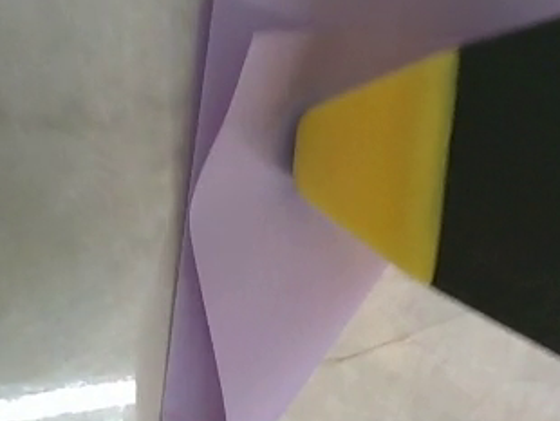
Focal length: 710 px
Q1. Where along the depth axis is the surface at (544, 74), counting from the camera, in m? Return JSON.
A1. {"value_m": 0.096}

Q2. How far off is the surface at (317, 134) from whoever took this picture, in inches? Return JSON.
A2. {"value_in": 4.9}

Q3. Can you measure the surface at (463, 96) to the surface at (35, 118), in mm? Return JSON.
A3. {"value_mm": 63}

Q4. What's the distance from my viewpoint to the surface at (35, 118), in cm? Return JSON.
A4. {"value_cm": 11.0}

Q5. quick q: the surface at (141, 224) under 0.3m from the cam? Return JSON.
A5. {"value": true}

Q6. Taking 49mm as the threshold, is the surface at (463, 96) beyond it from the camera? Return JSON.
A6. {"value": true}

